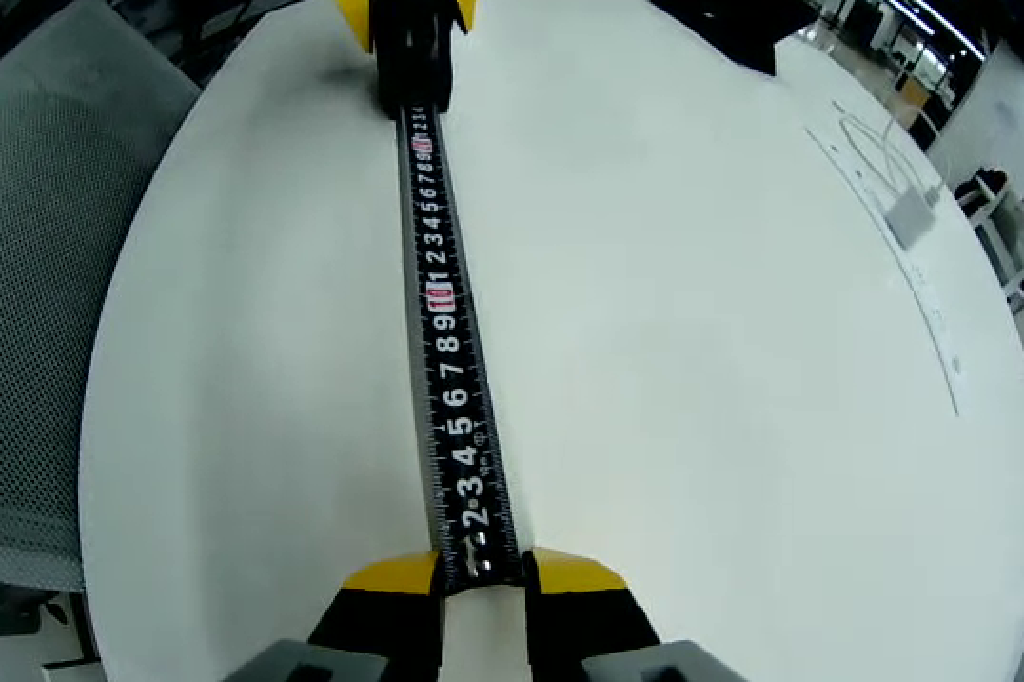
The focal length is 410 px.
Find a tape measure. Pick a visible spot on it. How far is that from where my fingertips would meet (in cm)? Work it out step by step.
Where the fingertips would meet: pixel (484, 547), depth ≈ 12.5 cm
Tape measure: pixel (463, 465), depth ≈ 12.5 cm
Forward = object depth - fingertip depth = 12.5 - 12.5 = 0.0 cm
Right of the fingertips ≈ -0.7 cm
Down from the fingertips ≈ -2.9 cm
Distance = √(forward² + right² + down²) = √(0.0² + (-0.7)² + (-2.9)²) = 3.0 cm
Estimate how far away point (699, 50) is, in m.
0.29
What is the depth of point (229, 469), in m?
0.14
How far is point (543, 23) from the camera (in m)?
0.29
